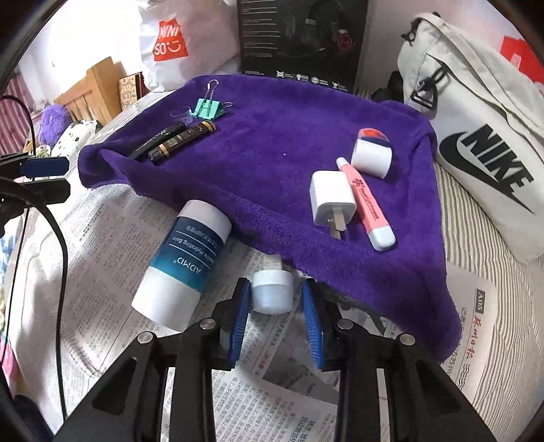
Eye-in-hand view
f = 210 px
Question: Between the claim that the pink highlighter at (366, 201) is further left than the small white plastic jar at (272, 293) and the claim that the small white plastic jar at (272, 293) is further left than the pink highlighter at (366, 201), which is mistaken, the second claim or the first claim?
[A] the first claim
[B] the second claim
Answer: A

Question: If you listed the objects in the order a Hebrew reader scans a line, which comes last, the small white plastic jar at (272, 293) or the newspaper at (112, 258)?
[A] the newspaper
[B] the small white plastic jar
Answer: A

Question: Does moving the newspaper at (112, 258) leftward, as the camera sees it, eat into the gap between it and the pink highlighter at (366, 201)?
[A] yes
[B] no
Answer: B

